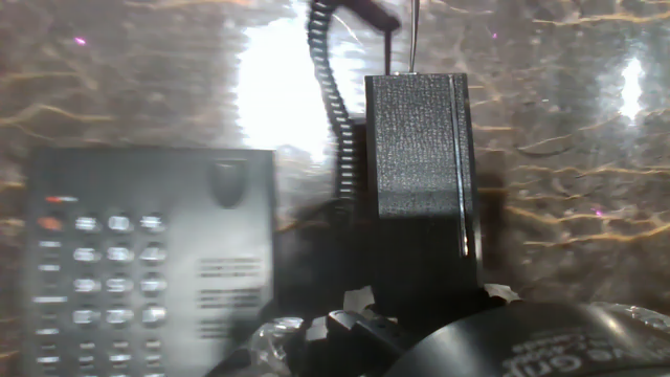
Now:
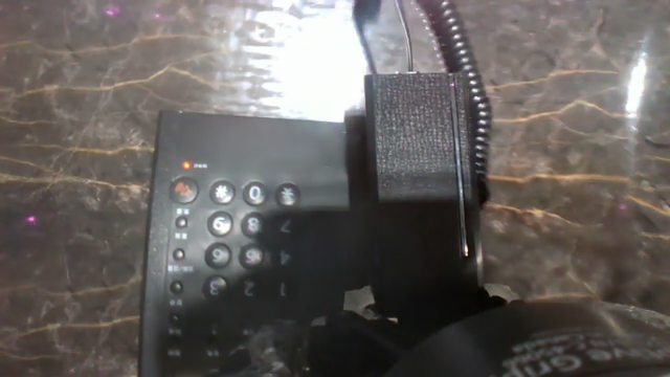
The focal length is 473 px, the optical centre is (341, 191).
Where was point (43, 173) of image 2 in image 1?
out of view
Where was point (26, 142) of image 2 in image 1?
out of view
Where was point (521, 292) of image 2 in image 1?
hidden
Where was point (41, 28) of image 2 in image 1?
out of view
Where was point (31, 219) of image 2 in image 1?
out of view
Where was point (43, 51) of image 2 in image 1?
out of view
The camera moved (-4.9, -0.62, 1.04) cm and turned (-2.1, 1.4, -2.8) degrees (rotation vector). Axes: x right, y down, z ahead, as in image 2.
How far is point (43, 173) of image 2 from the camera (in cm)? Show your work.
Same point in image 1: out of view, so can't triangulate
Estimated depth ≈ 28.8 cm
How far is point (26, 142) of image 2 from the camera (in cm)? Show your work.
Same point in image 1: out of view, so can't triangulate
Estimated depth ≈ 28.5 cm
